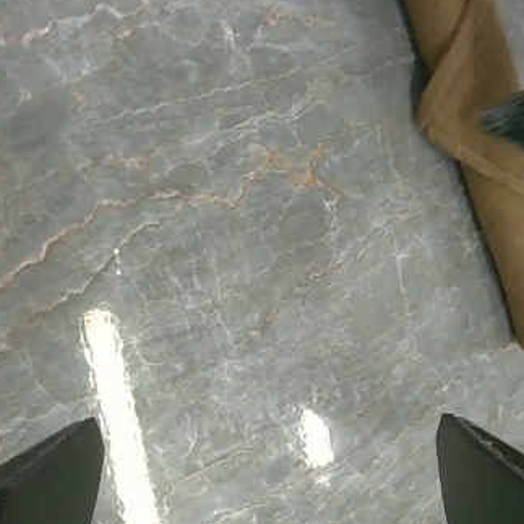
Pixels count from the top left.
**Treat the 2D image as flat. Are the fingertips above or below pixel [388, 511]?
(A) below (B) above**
(B) above

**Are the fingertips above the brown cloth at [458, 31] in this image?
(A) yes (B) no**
(B) no

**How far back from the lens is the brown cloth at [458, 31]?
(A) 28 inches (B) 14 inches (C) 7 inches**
(B) 14 inches

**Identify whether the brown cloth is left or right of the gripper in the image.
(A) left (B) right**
(B) right

